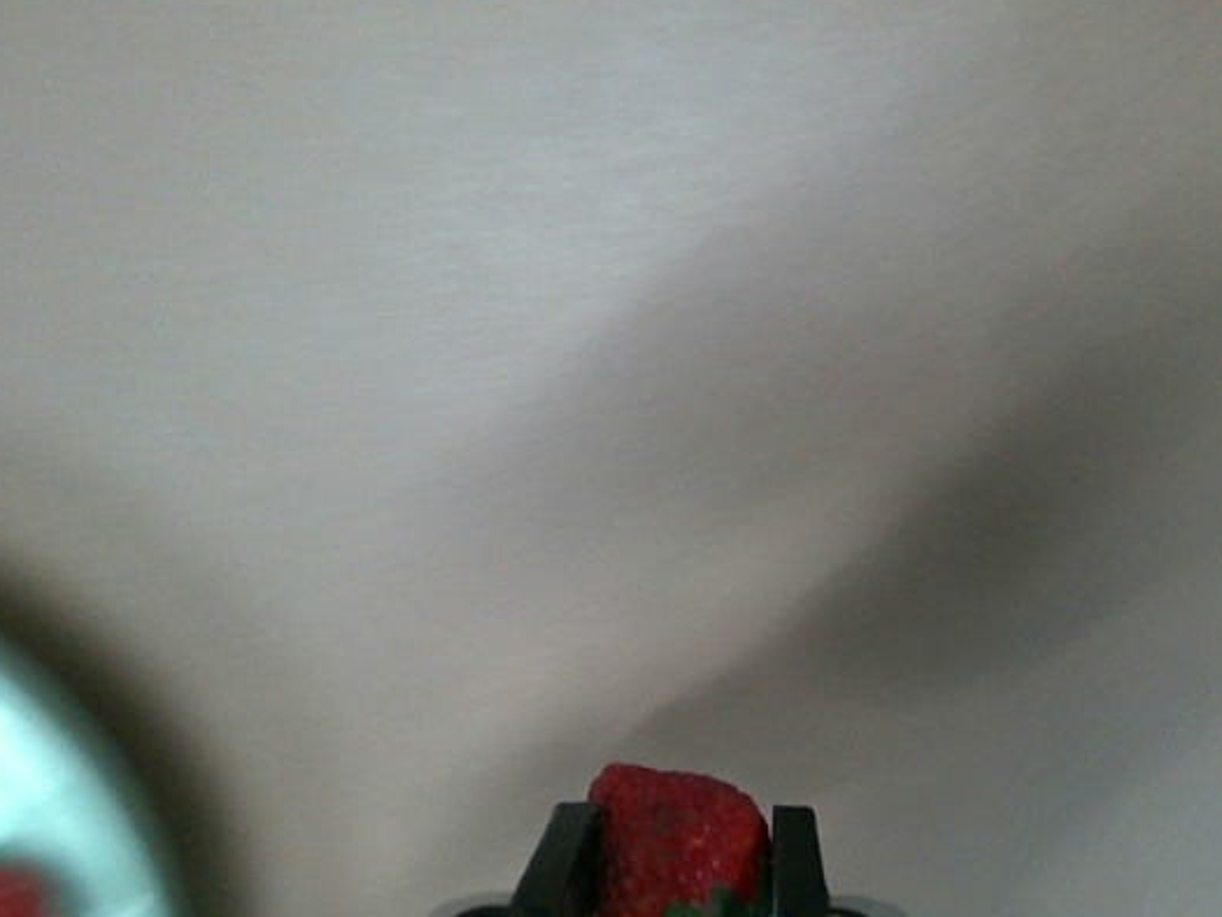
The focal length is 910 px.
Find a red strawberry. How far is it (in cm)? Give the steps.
Position in the image: (687, 846)
Edge pixels: (604, 872), (766, 872)
Size in the image = 766 - 604 = 162 px
Physical size: about 2.5 cm
Depth = focal length * physical size / size in the image = 910 * 2.5 / 162 = 14.0 cm
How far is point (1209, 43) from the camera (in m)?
0.165
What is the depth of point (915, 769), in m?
0.199
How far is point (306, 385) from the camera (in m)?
0.180
